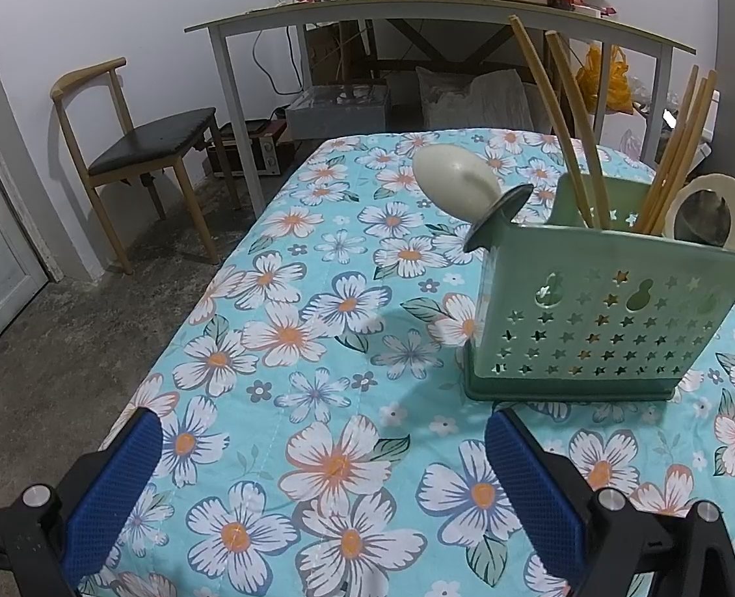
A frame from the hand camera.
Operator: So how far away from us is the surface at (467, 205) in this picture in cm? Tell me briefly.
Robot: 21.8 cm or so.
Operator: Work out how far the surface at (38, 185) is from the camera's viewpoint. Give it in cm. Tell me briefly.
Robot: Around 92.2 cm.
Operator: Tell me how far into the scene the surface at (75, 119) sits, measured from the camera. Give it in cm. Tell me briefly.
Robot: 95.3 cm from the camera.
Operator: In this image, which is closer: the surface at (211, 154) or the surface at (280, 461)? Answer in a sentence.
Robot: The surface at (280, 461) is closer to the camera.
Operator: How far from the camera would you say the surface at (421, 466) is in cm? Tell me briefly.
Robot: Approximately 22.7 cm.
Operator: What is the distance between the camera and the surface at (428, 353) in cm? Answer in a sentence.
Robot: The depth is 29.3 cm.
